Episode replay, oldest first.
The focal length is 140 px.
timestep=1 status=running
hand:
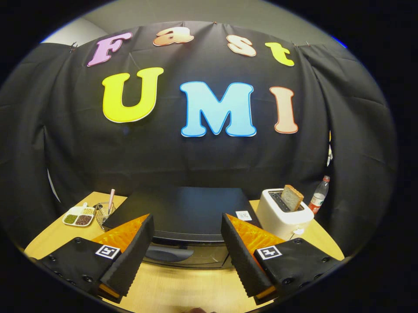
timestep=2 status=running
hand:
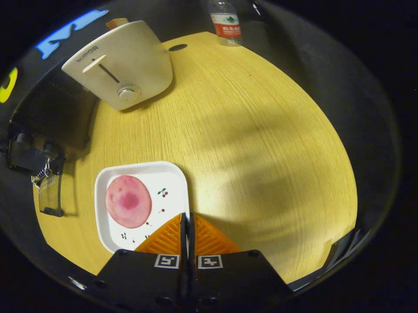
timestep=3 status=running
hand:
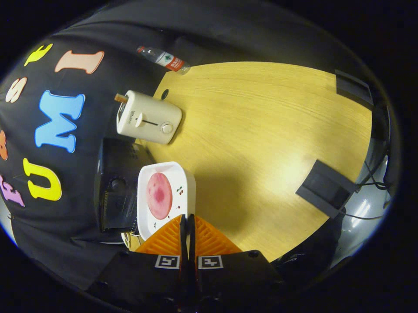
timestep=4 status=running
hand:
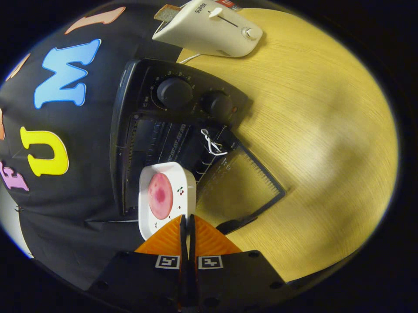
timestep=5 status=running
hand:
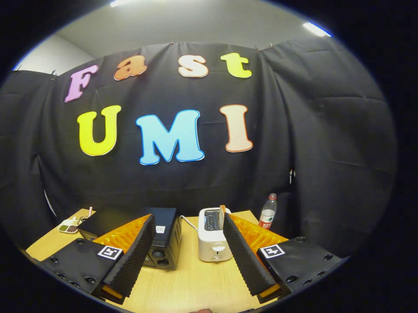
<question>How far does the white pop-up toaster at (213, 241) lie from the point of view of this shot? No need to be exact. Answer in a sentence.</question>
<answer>The white pop-up toaster at (213, 241) sits 337 millimetres from the camera.</answer>
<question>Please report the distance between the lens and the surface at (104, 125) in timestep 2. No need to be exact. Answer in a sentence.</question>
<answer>The camera is separated from the surface at (104, 125) in timestep 2 by 221 millimetres.</answer>
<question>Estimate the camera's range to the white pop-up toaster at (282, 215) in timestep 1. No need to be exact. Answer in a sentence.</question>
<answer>The distance between the lens and the white pop-up toaster at (282, 215) in timestep 1 is 308 millimetres.</answer>
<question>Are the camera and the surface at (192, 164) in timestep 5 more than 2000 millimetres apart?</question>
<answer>no</answer>
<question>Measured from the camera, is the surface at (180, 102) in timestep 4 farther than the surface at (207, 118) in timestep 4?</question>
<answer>no</answer>
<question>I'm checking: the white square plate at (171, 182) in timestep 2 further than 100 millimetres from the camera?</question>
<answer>yes</answer>
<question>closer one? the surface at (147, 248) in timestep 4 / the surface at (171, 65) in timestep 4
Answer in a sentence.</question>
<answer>Of the two, the surface at (147, 248) in timestep 4 and the surface at (171, 65) in timestep 4, the one nearest the camera is the surface at (147, 248) in timestep 4.</answer>
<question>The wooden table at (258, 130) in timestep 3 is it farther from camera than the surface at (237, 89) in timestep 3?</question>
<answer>no</answer>
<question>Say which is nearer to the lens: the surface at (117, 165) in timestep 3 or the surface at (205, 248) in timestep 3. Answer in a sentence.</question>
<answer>For the surface at (117, 165) in timestep 3 versus the surface at (205, 248) in timestep 3, closer to the camera is the surface at (205, 248) in timestep 3.</answer>
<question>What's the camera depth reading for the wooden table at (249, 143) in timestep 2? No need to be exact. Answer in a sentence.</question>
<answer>The range from the camera to the wooden table at (249, 143) in timestep 2 is 151 millimetres.</answer>
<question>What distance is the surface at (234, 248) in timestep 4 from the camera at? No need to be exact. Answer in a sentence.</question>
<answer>The range from the camera to the surface at (234, 248) in timestep 4 is 80 millimetres.</answer>
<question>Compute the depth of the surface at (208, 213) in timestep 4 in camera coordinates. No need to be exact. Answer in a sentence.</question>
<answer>The surface at (208, 213) in timestep 4 appears at a camera distance of 294 millimetres.</answer>
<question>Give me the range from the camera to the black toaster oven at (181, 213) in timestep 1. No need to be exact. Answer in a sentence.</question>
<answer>Relative to the camera, the black toaster oven at (181, 213) in timestep 1 sits at a depth of 291 millimetres.</answer>
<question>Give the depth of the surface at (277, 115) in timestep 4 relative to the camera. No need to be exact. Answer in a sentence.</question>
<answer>In camera coordinates, the surface at (277, 115) in timestep 4 has a depth of 199 millimetres.</answer>
